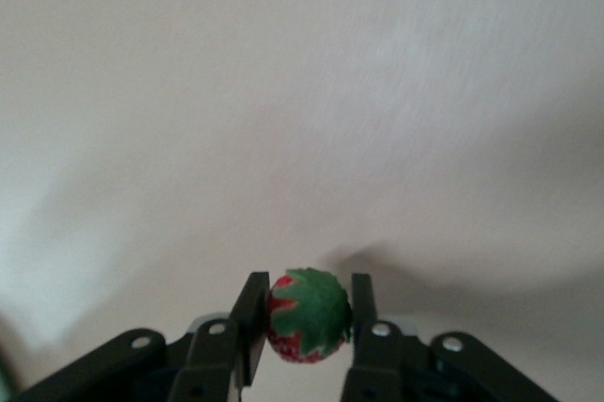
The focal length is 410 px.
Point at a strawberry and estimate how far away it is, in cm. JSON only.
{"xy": [308, 322], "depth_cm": 13.4}
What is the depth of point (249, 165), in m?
0.191
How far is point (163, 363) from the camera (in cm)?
10.9
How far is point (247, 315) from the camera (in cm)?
12.8
